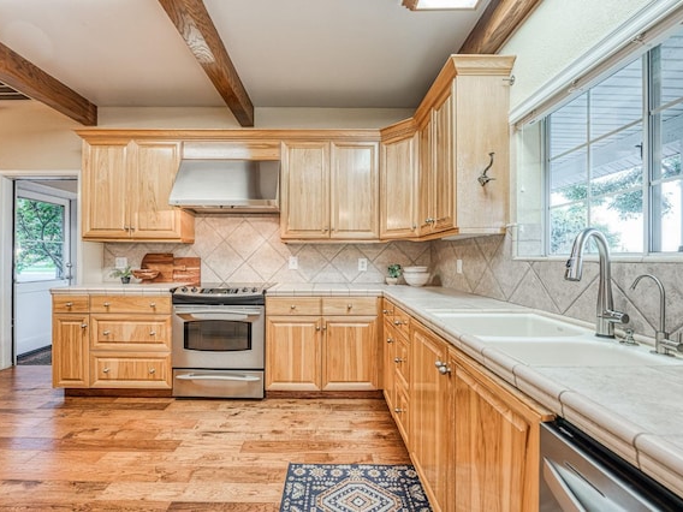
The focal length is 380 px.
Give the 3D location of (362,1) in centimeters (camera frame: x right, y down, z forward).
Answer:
(13, -149, 219)

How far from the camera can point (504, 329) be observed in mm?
1697

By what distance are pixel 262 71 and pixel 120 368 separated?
2623 mm

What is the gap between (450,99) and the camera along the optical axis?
2274 mm

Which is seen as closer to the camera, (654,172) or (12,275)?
(654,172)

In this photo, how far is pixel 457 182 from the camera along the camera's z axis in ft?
7.21

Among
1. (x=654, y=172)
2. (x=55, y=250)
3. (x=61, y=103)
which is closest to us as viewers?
(x=654, y=172)

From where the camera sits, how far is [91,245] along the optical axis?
3.67 meters

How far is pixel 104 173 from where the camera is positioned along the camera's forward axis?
334cm

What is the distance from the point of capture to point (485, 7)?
7.35ft

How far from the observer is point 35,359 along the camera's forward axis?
4265mm

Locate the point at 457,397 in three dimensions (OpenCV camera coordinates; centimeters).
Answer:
(40, 49, 129)

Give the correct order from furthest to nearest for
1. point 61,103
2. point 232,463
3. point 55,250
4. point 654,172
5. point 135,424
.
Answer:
point 55,250, point 61,103, point 135,424, point 232,463, point 654,172

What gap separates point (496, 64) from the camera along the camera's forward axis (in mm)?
2172

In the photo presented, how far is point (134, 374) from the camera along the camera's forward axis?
3.03 m

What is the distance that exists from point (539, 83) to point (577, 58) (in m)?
0.33

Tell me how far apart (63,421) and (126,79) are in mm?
2689

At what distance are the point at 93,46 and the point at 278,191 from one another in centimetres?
163

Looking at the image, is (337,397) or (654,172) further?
(337,397)

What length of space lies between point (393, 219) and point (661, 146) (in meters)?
2.02

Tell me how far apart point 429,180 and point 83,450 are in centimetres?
282

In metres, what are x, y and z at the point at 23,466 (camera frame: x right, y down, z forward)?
(-1.74, 1.16, 2.09)

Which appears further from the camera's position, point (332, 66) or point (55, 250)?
point (55, 250)
